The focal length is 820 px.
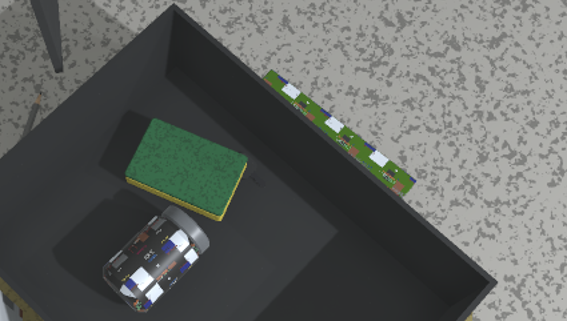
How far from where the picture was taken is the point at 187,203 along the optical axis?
0.830m

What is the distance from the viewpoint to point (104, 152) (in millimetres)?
865

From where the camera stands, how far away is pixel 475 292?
0.763 m

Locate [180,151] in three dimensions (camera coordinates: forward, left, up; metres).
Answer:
(0.845, 0.106, 0.010)

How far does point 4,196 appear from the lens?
0.778 m

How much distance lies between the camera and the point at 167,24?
0.813 metres

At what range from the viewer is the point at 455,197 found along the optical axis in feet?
2.929

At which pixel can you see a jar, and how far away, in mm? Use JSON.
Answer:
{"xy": [155, 259], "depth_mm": 768}

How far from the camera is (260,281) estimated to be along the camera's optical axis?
2.730ft

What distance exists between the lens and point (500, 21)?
0.976m

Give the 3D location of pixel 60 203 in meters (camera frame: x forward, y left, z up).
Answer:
(0.840, 0.233, -0.044)
